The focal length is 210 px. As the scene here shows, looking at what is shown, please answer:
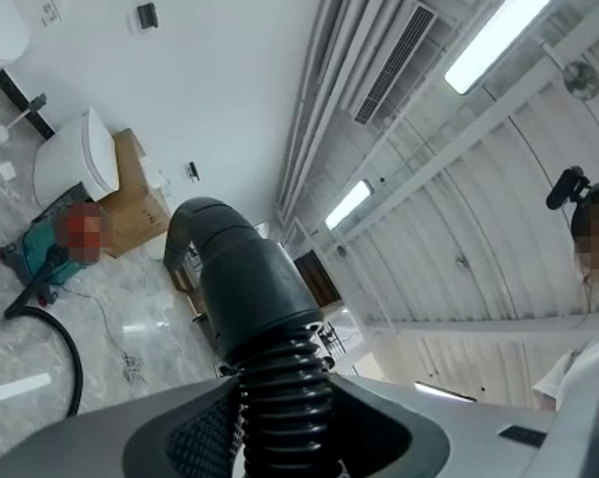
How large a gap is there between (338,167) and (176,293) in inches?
120.11

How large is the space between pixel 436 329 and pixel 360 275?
1.697 metres

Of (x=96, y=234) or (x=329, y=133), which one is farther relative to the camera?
(x=329, y=133)

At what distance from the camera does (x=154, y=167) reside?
145.3 centimetres

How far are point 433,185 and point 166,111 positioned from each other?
256.2 centimetres

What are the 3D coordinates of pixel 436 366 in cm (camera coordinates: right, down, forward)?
(219.9, 190.5, 259.0)

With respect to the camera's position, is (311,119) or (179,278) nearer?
(311,119)

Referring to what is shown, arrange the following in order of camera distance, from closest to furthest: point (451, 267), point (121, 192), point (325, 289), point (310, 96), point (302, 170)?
point (121, 192) → point (451, 267) → point (310, 96) → point (302, 170) → point (325, 289)

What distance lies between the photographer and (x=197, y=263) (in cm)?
421.1

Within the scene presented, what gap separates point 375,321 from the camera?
3793mm

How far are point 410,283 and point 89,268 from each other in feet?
11.239

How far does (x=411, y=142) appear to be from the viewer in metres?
1.897

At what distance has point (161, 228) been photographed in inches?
63.42

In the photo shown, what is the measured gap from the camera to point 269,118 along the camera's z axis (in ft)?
7.986

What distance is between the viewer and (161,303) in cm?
205.1

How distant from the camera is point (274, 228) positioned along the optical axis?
222.83 inches

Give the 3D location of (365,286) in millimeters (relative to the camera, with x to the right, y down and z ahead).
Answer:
(1233, 855, 3706)

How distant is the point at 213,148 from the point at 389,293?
3237 mm

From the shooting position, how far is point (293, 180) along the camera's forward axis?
3.554 metres

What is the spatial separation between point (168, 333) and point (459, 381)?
390.0cm

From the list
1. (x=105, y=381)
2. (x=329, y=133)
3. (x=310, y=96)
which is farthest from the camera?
(x=329, y=133)

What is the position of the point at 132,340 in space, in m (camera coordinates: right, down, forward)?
(-1.207, 0.696, 1.118)
